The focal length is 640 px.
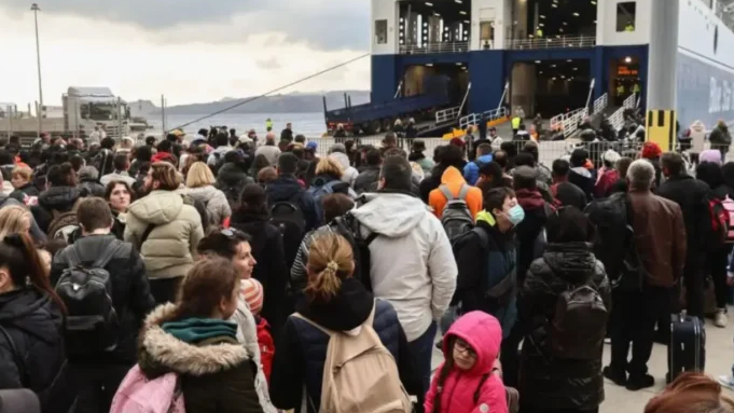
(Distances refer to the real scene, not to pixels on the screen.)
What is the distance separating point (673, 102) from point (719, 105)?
47.2 meters

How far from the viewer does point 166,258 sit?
15.6 feet

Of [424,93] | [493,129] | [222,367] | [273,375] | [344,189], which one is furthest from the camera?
[424,93]

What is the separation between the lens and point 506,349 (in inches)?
197

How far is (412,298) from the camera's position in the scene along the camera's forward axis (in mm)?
4095

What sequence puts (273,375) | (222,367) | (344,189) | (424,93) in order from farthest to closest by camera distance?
(424,93)
(344,189)
(273,375)
(222,367)

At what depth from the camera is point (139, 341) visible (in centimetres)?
252

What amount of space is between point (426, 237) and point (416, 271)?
0.22 m

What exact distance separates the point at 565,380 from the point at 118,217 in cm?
389

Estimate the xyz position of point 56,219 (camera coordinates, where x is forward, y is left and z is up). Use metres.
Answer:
(5.07, 2.44, -0.10)

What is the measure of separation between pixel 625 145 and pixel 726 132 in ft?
7.39

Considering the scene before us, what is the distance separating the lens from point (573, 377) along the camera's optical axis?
3815 mm

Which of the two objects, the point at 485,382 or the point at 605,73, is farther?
the point at 605,73

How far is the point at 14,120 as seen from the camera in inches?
1035

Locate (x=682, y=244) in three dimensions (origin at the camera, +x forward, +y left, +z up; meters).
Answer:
(5.52, -2.70, -0.32)

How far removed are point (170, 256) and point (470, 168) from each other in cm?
433

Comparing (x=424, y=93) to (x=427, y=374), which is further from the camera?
(x=424, y=93)

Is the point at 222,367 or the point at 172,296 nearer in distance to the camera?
the point at 222,367

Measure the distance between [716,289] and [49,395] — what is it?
279 inches

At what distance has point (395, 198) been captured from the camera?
414 centimetres

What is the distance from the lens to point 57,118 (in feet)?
90.3

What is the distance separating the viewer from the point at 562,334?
12.3 feet

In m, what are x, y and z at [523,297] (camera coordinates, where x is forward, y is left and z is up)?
(4.04, -0.98, -0.56)
